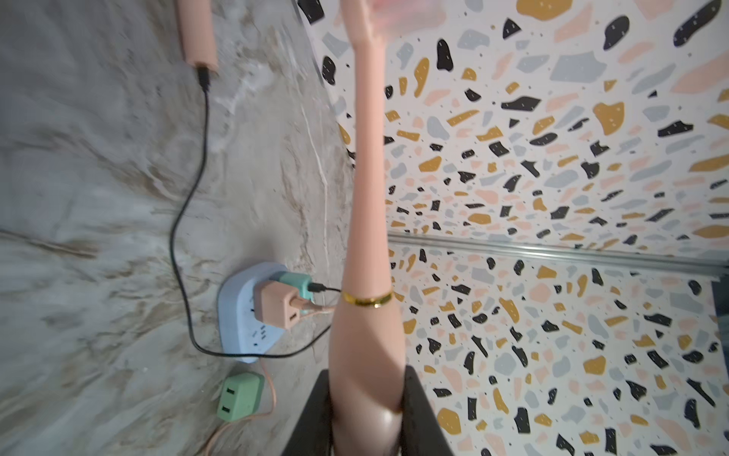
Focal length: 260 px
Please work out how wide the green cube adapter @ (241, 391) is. 1.9 in
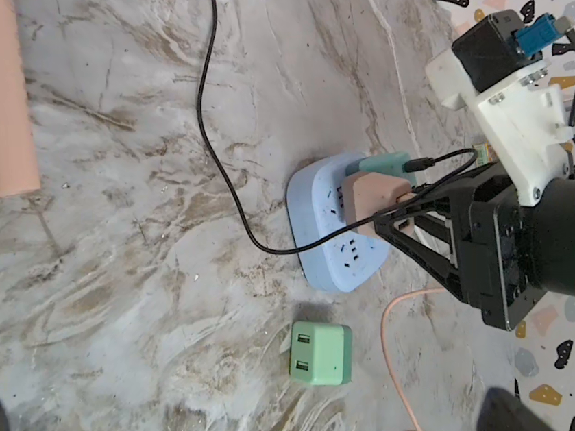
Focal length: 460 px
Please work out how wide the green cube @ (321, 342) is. 1.9 in
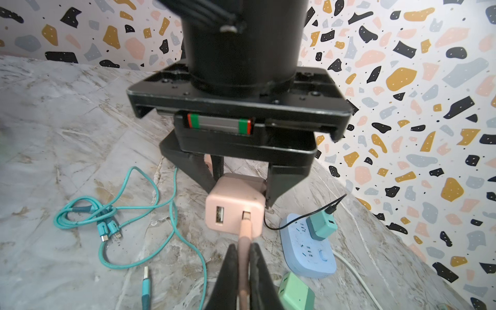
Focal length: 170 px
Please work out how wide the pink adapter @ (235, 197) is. 1.6 in
